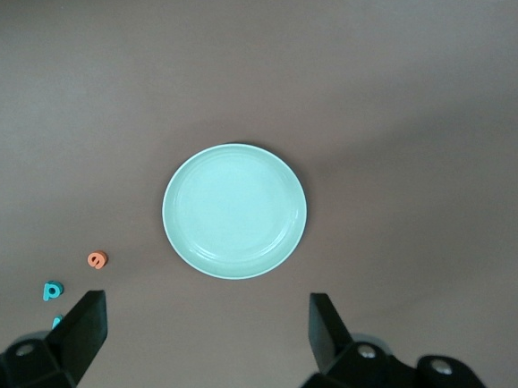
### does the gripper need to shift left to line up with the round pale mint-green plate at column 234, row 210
Nope

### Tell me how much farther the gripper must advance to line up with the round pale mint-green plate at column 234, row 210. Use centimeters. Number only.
33.3

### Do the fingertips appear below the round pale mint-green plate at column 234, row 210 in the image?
Yep

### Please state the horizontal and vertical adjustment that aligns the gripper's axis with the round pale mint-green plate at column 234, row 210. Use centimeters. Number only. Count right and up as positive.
[1.5, -3.0]

